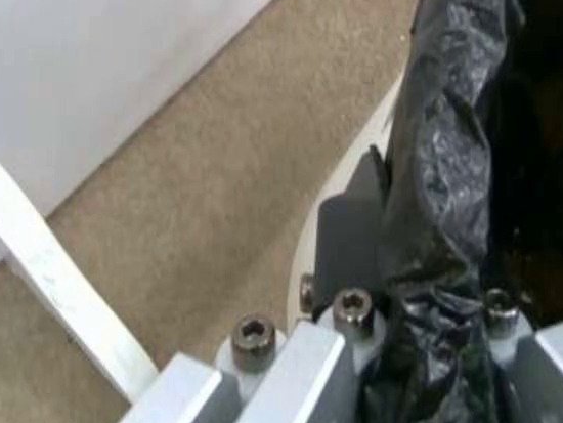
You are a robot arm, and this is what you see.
Can you tell me whether point (x=176, y=169) or point (x=307, y=392) is closer to the camera? Reply in plain English.

Of the two, point (x=176, y=169) and point (x=307, y=392), the one nearest the camera is point (x=307, y=392).

So how far away from us is point (x=156, y=219) in this picture? Reply in plain English.

From the viewpoint of this photo, point (x=156, y=219) is 439 mm away.

Checking: how far is point (x=128, y=96) from my camera right now? Reply in plain English.

Point (x=128, y=96) appears at a camera distance of 404 mm.

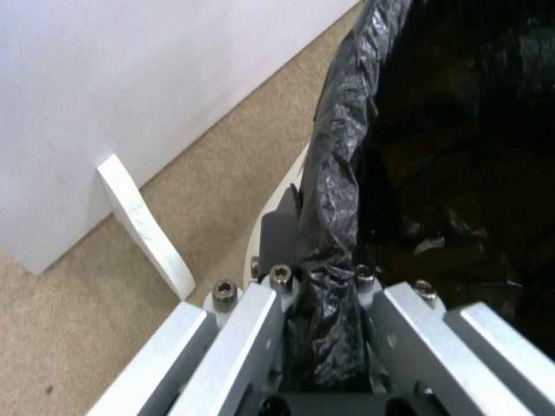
Can you tell me whether point (x=50, y=149) or point (x=39, y=51) is closer to the camera? Reply in plain English.

Of the two, point (x=50, y=149) and point (x=39, y=51), the one nearest the camera is point (x=39, y=51).

So how far away from us is point (x=550, y=57) in this picture? Reply in plain English.

From the viewpoint of this photo, point (x=550, y=57) is 166 mm away.

Checking: how far is point (x=301, y=274) from my camera right now? Reply in plain English.

Point (x=301, y=274) appears at a camera distance of 87 mm.

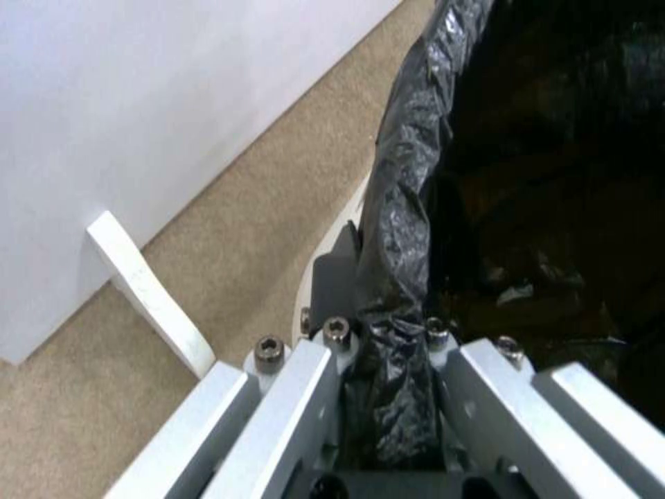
Can you tell me whether point (x=518, y=216) or point (x=645, y=70) is closer to the camera? Reply in plain English.

Of the two, point (x=518, y=216) and point (x=645, y=70), the one nearest the camera is point (x=645, y=70).

So how far away from us is point (x=225, y=264) in this picture? Reply in plain English.

From the viewpoint of this photo, point (x=225, y=264) is 434 mm away.

Checking: how far is point (x=204, y=179) from my camera right now? Reply in plain English.

Point (x=204, y=179) appears at a camera distance of 429 mm.

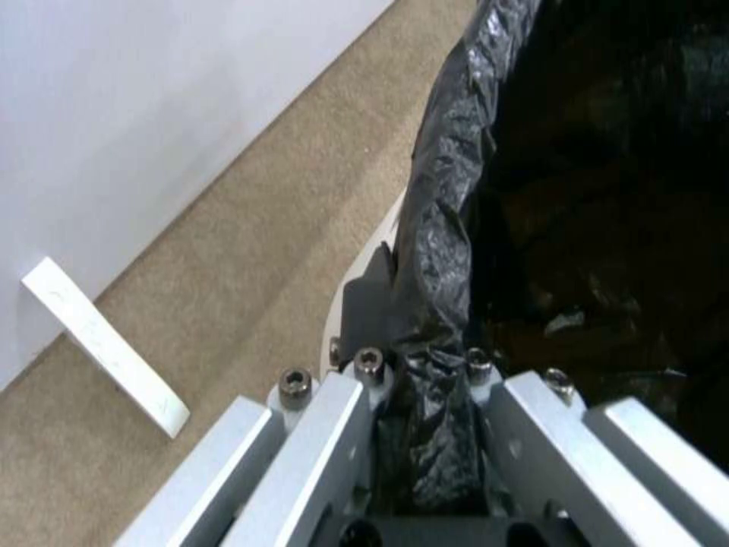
Can you tell me whether point (x=727, y=91) or point (x=298, y=486) is closer to the camera? Reply in plain English.

Of the two, point (x=727, y=91) and point (x=298, y=486), the one nearest the camera is point (x=298, y=486).

So how far away from us is point (x=683, y=216) in this picture? Reply in plain English.

From the viewpoint of this photo, point (x=683, y=216) is 196 mm away.

Checking: how far is point (x=288, y=160) from my camera right now? Reply in plain English.

Point (x=288, y=160) appears at a camera distance of 520 mm.

